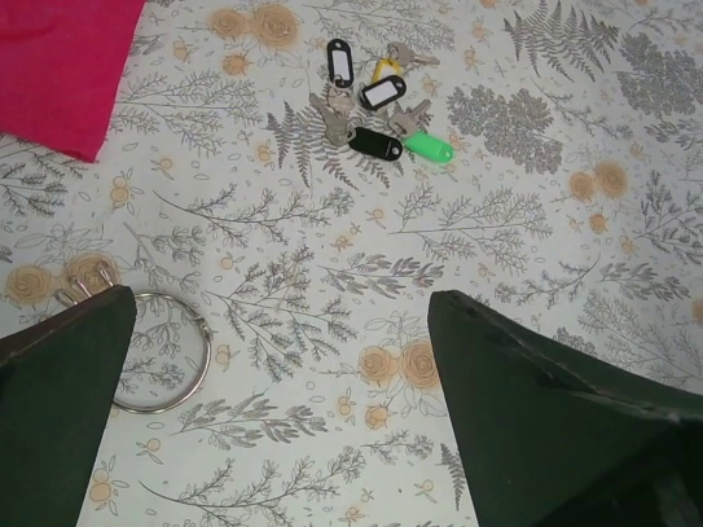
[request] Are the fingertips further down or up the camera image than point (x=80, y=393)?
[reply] up
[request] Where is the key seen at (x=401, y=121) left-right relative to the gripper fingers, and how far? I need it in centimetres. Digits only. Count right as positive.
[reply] +10.2
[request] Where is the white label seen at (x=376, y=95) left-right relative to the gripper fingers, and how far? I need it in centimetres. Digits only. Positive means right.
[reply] +7.9
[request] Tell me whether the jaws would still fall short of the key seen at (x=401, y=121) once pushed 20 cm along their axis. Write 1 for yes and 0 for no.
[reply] 1
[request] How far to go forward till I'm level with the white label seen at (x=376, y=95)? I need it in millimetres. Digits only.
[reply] 297
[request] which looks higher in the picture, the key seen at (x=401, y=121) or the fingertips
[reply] the key seen at (x=401, y=121)
